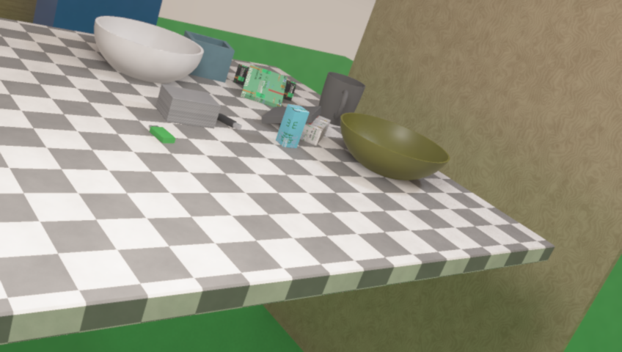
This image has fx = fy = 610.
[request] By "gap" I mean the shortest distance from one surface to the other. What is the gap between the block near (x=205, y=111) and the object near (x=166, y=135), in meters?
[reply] 0.04
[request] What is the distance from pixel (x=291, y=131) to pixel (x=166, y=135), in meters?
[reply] 0.22
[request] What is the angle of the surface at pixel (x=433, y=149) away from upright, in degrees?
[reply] 21
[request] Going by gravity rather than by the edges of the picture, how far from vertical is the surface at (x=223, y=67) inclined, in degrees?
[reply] 0
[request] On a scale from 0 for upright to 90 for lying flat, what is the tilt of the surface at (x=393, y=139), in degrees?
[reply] 35
